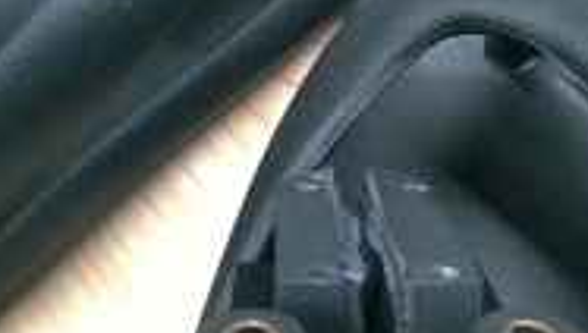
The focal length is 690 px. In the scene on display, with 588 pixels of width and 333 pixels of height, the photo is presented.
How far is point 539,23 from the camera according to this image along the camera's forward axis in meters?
0.094

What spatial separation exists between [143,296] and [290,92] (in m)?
0.068

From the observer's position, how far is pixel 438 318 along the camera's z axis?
0.076 meters

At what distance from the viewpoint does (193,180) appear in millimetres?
184

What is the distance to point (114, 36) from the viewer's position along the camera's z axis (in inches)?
6.05

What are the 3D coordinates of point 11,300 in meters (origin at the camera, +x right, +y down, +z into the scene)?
(-0.075, 0.036, 0.180)

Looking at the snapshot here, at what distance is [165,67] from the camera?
176mm

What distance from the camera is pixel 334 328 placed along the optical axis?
7.7cm

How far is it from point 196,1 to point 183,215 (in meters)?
0.055

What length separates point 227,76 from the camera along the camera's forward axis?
0.183m

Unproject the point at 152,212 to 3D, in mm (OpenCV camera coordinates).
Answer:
(-38, 12, 183)

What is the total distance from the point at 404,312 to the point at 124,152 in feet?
0.371

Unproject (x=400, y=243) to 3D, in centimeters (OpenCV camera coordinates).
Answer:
(1.3, 0.9, 8.2)

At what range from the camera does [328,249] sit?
0.082 metres

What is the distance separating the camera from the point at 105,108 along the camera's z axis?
16.8 centimetres
